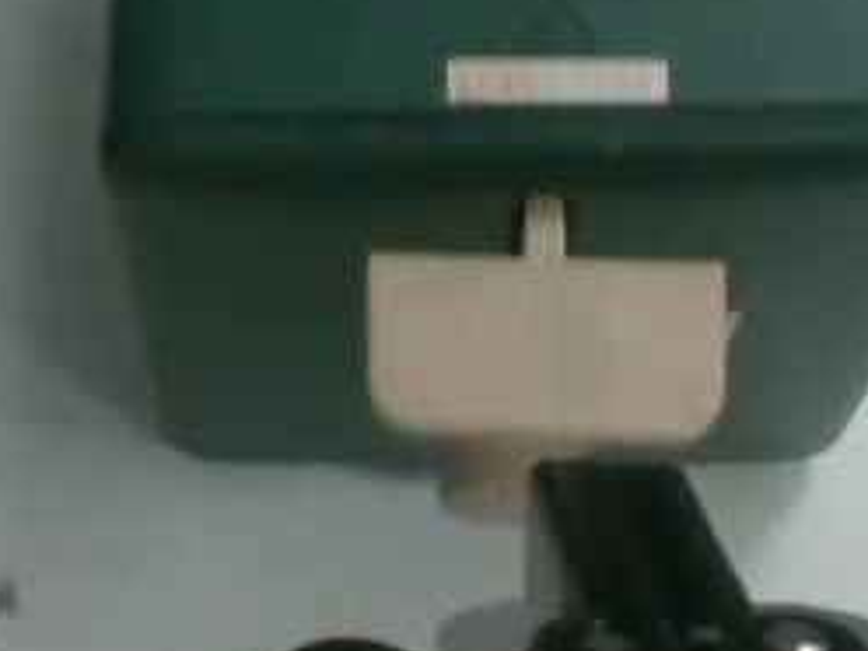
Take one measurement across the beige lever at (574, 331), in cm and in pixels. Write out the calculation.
True size ≈ 5.1 cm
Edge pixels: (369, 378), (724, 298)
Size in the image = √((724 − 369)² + (378 − 298)²) = 364 px
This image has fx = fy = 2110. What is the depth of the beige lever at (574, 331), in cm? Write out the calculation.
Depth = focal length × true size ÷ size in the image = 2110 × 5.1 ÷ 364 = 29.6 cm
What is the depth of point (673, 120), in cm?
28.7
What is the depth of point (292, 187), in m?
0.296
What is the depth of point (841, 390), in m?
0.382
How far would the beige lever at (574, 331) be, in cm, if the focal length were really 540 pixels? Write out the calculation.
Depth = focal length × true size ÷ size in the image = 540 × 5.1 ÷ 364 = 7.6 cm
